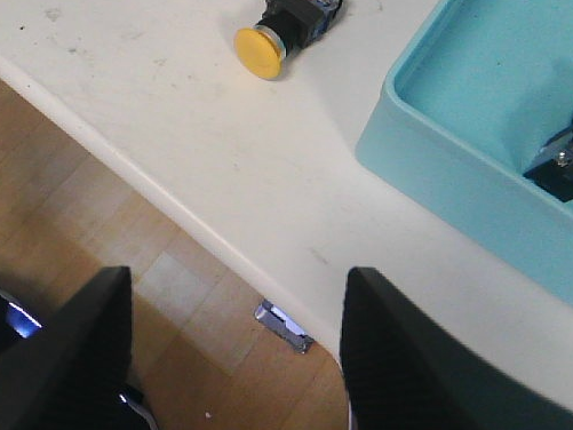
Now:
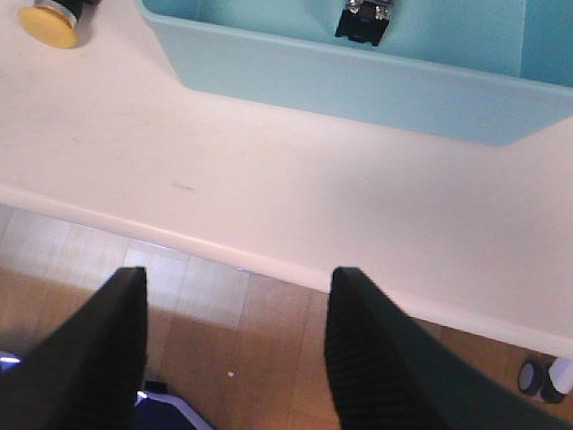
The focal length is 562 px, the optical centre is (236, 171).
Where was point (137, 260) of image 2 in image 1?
[168, 266]
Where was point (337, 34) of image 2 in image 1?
[526, 175]
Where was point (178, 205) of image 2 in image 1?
[309, 271]
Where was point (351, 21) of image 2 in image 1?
[552, 171]
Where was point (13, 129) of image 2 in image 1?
[183, 131]
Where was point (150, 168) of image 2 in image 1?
[294, 223]
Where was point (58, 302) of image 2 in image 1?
[80, 271]
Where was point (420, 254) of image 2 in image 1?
hidden
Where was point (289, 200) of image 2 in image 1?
hidden
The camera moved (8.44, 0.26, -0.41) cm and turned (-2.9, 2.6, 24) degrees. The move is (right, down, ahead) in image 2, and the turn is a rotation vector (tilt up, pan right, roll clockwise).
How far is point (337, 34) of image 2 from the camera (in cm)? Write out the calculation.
In image 1: (526, 175)
Lens distortion: small
With the camera's turn undone = (526, 175) rotated by (2.9, -2.6, -24) degrees = (468, 36)
Disparity in x = 468 − 337 = 131 px
Pixels from centre = 468 − 236 = 232 px
Depth = (focal length × move right − pixels from centre × move ahead) ÷ disparity = (562 × 8.44 − 232 × (-0.41)) ÷ 131 = (4743.28 − (-95.12)) ÷ 131 = 4838.4 ÷ 131 = 36.9 cm
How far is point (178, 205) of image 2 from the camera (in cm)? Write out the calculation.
In image 1: (309, 271)
Lens distortion: small
With the camera's turn undone = (309, 271) rotated by (2.9, -2.6, -24) degrees = (312, 210)
Disparity in x = 312 − 178 = 134 px
Pixels from centre = 312 − 236 = 76 px
Depth = (focal length × move right − pixels from centre × move ahead) ÷ disparity = (562 × 8.44 − 76 × (-0.41)) ÷ 134 = (4743.28 − (-31.16)) ÷ 134 = 4774.44 ÷ 134 = 35.6 cm
